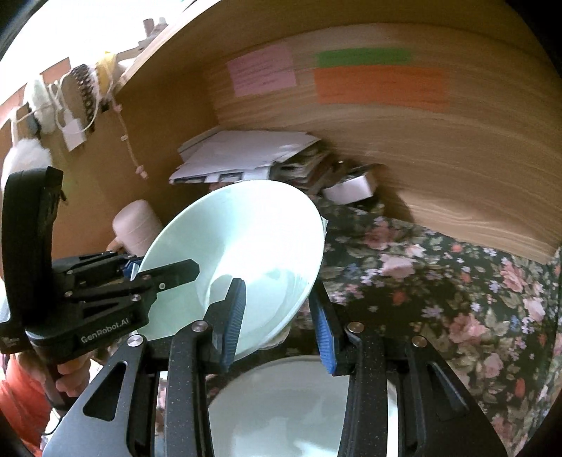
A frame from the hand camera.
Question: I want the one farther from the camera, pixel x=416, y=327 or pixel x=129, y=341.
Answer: Pixel x=416, y=327.

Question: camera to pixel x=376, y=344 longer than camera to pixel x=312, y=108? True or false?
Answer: False.

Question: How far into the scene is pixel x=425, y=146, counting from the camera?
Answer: 23.8 cm.

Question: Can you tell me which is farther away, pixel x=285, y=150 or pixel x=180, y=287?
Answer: Pixel x=285, y=150.

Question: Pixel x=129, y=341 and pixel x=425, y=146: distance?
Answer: 36.3 cm.

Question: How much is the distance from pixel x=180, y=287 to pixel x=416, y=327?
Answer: 24.8 cm.

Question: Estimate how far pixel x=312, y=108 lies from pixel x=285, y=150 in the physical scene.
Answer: 9.8 cm.

